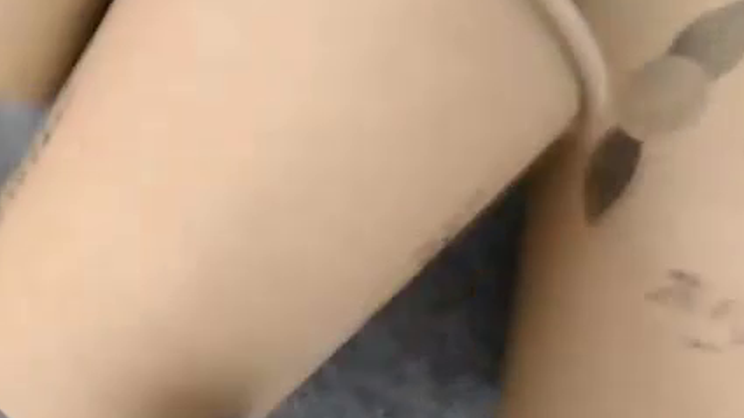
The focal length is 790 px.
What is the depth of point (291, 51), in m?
0.10
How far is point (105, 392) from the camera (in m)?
0.12
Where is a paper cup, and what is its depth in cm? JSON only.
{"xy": [308, 88], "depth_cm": 9.7}
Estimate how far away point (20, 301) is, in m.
0.12
